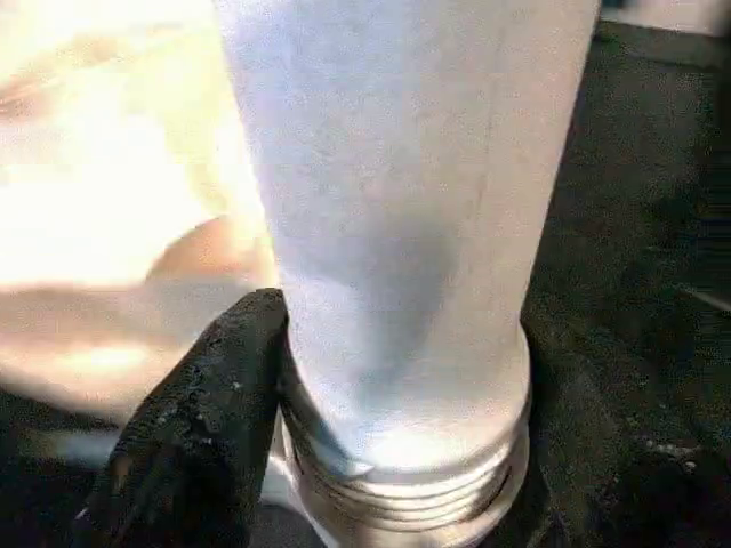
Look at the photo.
Operator: The tube @ (401, 230) and the spot at pixel (379, 458): which of them is farther from the lens?
Robot: the spot at pixel (379, 458)
Operator: For this image, determine the depth of the spot at pixel (714, 328). (Unit: m) A rough figure will do.
Robot: 0.16 metres
Operator: Depth to the spot at pixel (571, 385), please. (Unit: m) A rough figure will do.
Robot: 0.07 metres
Operator: is the camera less than 0.033 metres away from the spot at pixel (383, 482)
Robot: no
Operator: Give me the range from the camera to the spot at pixel (430, 395). (Unit: m) A rough figure will do.
Robot: 0.07 metres
